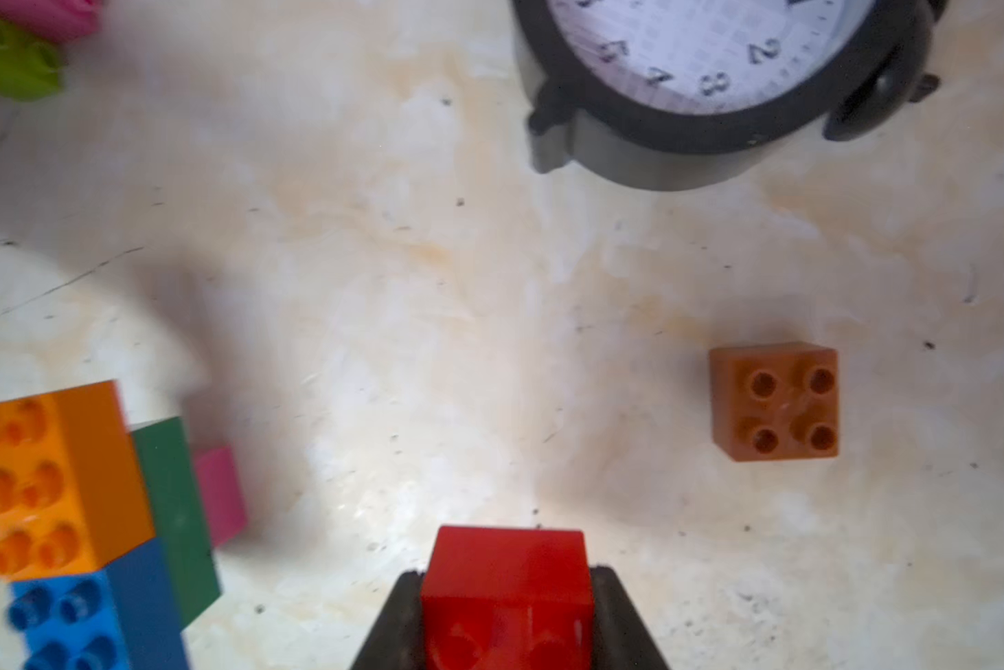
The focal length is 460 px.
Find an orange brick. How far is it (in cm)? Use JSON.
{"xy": [60, 499], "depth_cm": 12.9}
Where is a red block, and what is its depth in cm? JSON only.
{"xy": [508, 591], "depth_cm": 8.2}
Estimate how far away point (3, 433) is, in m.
0.129
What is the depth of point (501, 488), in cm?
17.4
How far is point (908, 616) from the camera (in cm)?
16.3
